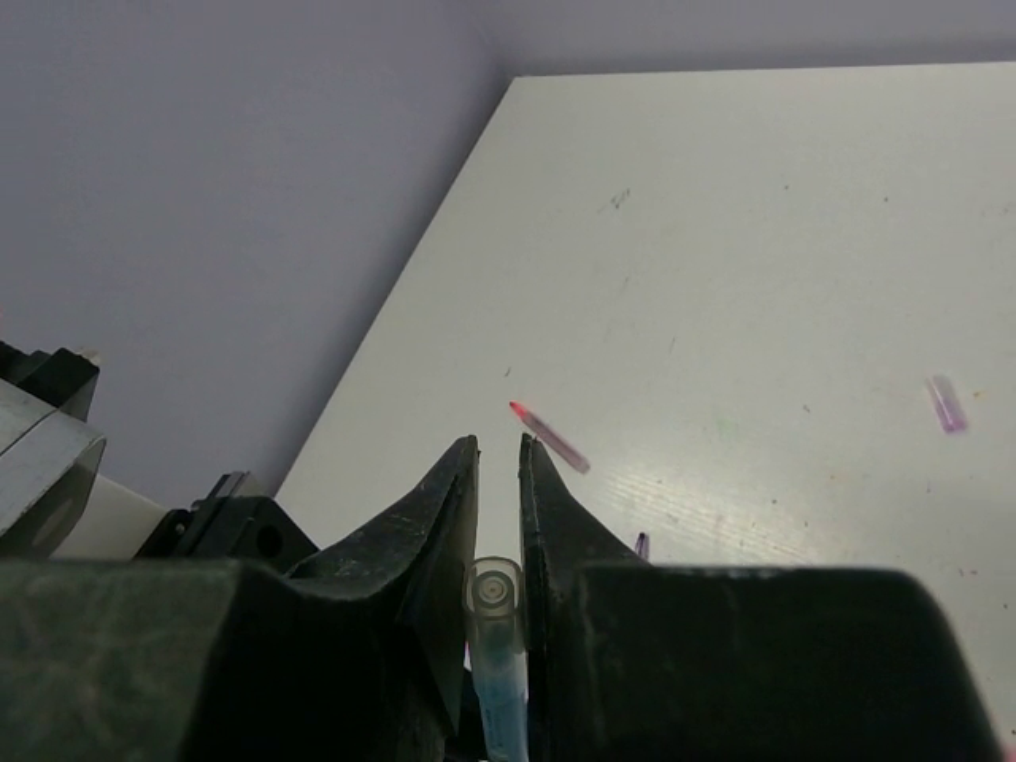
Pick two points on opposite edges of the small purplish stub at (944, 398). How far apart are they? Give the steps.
Actual size ≈ 4.3 cm
Opposite edges: (935, 375), (958, 432)
Apparent size = √((958 − 935)² + (432 − 375)²) = 61 px
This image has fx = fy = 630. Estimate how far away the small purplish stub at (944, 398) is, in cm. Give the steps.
Distance = focal length × actual size ÷ apparent size = 630 × 4.3 ÷ 61 = 44.4 cm
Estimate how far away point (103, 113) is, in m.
0.52
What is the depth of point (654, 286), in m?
0.58
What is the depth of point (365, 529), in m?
0.09
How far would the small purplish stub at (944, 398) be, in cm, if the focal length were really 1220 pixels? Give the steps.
Distance = focal length × actual size ÷ apparent size = 1220 × 4.3 ÷ 61 = 86.0 cm
